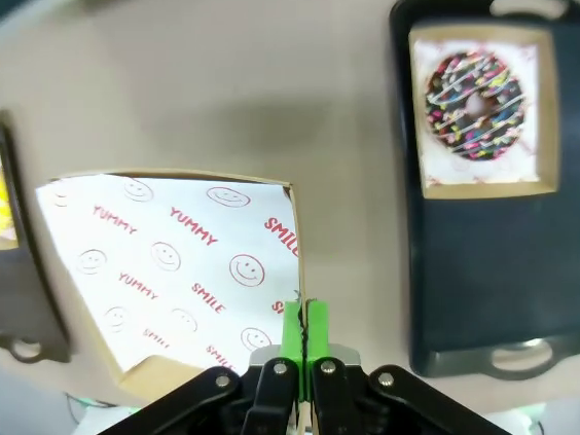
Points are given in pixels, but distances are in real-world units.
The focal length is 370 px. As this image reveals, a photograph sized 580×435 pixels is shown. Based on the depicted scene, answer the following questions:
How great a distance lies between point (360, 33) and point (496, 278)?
27.9 centimetres

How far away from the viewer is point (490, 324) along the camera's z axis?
364mm

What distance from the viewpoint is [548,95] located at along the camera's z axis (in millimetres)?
260

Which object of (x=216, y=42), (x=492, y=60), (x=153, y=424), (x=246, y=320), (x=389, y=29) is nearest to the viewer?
(x=153, y=424)

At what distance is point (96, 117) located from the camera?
1.225ft

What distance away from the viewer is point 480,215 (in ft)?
1.088

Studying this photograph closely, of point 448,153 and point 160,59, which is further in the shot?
point 160,59

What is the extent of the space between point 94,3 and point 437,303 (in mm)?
506

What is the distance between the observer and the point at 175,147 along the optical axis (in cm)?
36.8

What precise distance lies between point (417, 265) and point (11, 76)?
0.554m

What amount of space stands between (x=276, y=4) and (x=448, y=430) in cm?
34.5

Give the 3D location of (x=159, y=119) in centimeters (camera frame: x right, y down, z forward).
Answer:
(-13.5, -10.1, 36.2)

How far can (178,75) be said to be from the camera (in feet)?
1.129

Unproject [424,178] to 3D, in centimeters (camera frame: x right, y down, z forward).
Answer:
(11.4, -3.4, 30.4)

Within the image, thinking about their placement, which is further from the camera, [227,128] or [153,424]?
[227,128]

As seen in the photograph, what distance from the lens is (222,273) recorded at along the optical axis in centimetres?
16.6

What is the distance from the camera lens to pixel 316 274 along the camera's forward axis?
0.382 metres
